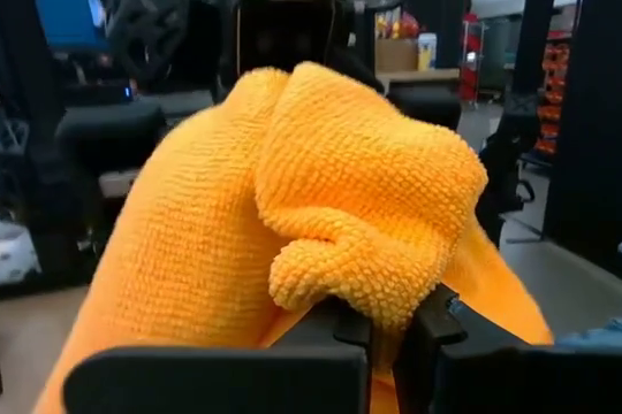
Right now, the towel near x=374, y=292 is 3.7 centimeters from the gripper tips.
